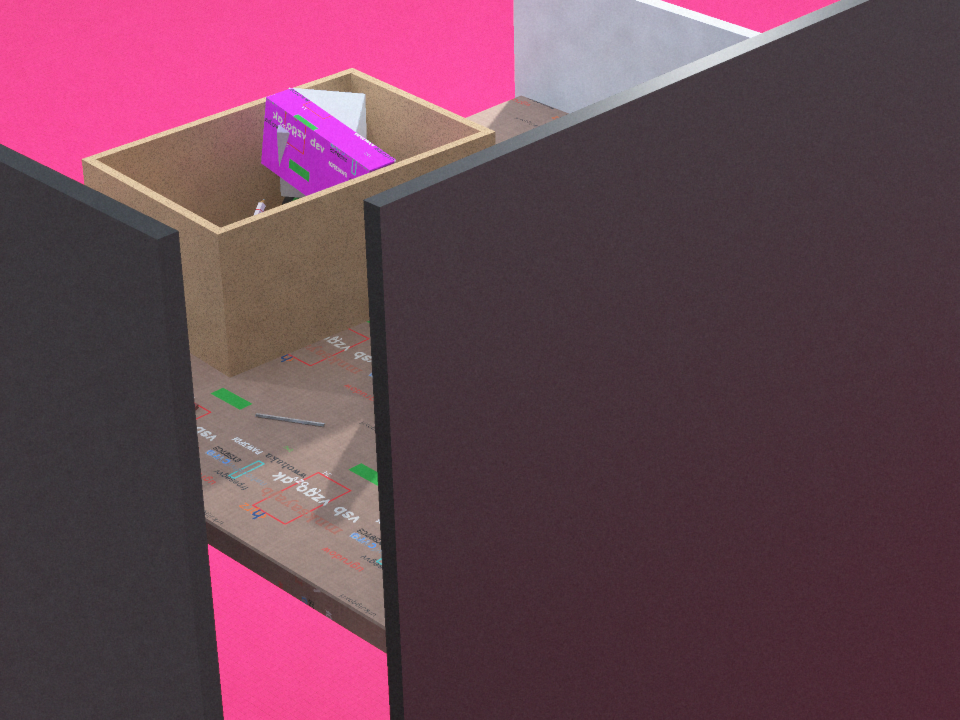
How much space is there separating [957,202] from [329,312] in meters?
0.68

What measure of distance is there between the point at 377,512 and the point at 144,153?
23.58 inches

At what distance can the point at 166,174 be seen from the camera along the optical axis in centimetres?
276.3

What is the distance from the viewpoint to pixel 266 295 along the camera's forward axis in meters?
2.59

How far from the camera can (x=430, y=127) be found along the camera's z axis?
280.3 cm

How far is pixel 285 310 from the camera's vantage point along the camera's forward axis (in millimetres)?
2617

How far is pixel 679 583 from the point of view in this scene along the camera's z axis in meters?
2.44

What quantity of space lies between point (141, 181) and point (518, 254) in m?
0.78

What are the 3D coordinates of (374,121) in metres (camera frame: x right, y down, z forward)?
(-0.125, -0.283, 2.886)

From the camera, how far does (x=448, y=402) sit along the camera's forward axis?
2096 millimetres

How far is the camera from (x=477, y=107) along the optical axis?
5293mm

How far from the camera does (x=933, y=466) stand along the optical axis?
2.72 meters

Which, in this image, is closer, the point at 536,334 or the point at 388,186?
the point at 536,334

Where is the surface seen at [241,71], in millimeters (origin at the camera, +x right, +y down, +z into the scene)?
(-539, -652, 5504)

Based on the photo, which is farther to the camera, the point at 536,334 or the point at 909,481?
the point at 909,481

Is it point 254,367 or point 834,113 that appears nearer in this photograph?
point 834,113

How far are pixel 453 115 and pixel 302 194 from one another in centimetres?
19.6

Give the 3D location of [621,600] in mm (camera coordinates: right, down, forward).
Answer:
(138, 235, 2381)

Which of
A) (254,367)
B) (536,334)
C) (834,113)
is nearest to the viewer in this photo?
(536,334)

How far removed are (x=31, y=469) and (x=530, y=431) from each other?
0.44 metres

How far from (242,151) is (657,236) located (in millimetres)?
754

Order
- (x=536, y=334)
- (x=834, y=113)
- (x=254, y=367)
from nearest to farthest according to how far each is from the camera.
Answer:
(x=536, y=334), (x=834, y=113), (x=254, y=367)

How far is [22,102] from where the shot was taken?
5376 millimetres
